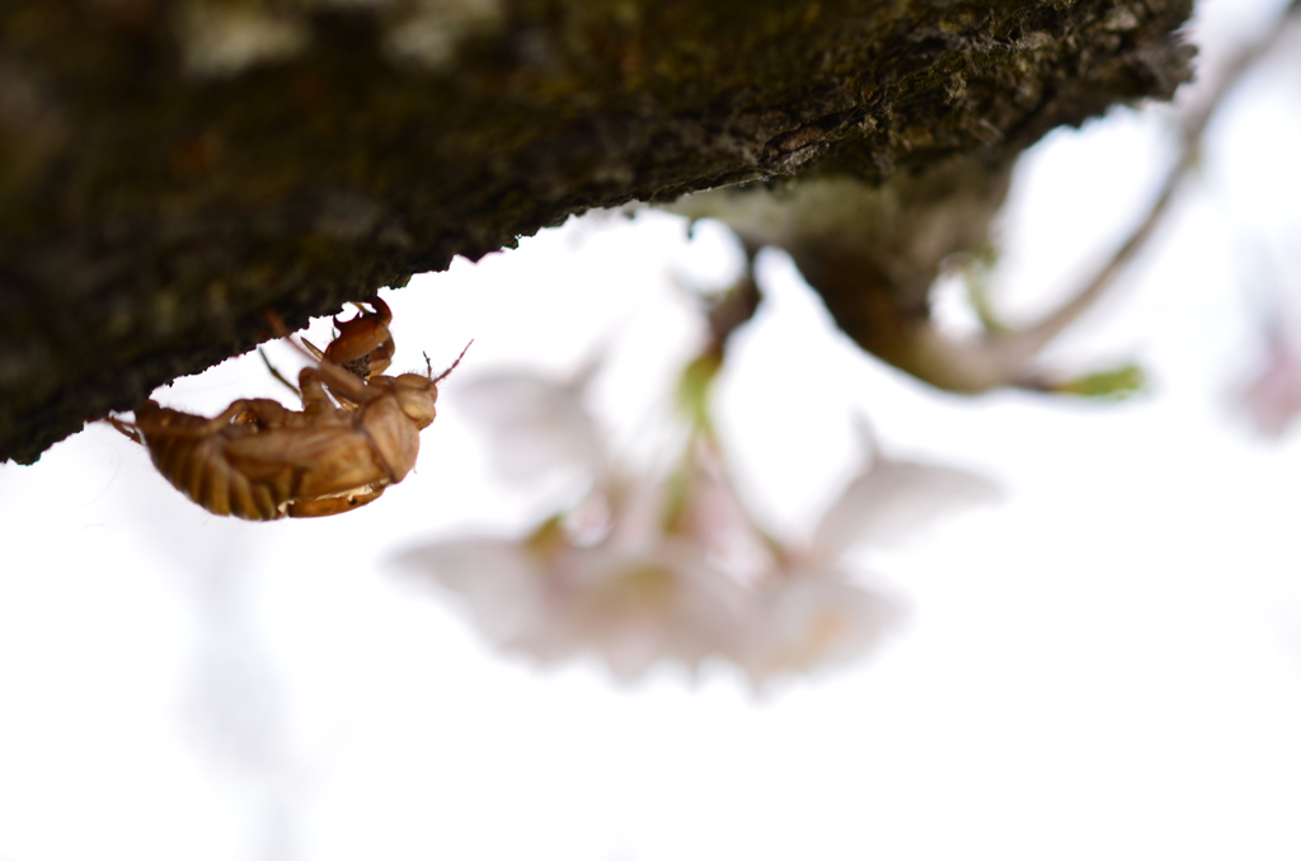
Does the width of the cicada shell @ (306, 440) exceed 3 centimeters? True or false?
Answer: false
Given the white blossom @ (896, 502) and the cicada shell @ (306, 440), return the one closer to the camera.
Answer: the cicada shell
how long is the thing, the cicada shell @ (306, 440)
Answer: 2.8 centimeters
